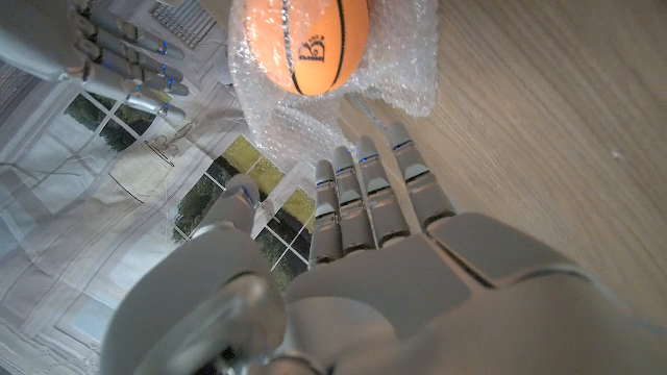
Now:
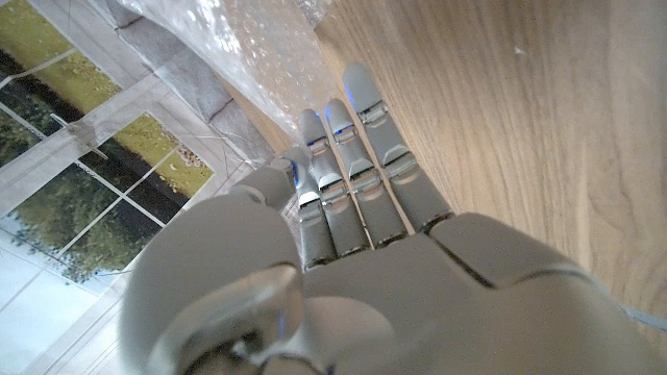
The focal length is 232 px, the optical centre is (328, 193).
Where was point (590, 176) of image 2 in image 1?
out of view
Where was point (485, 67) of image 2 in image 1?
[586, 162]
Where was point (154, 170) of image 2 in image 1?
[305, 227]
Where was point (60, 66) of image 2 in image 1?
[256, 168]
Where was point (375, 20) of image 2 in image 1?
[476, 130]
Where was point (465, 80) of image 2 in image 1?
[569, 169]
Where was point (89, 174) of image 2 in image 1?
[271, 233]
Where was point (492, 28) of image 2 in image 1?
[584, 140]
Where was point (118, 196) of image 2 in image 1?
[286, 247]
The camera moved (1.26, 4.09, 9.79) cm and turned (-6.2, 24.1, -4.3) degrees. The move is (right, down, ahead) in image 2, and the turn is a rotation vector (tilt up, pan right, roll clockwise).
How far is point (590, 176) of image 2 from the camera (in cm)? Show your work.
Match in image 1: out of view, so can't triangulate
Estimated depth ≈ 15.4 cm
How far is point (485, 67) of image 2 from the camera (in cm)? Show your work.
Match in image 1: (586, 162)
Lens distortion: small, but non-square pixels can throw off triangulation
Estimated depth ≈ 15.1 cm
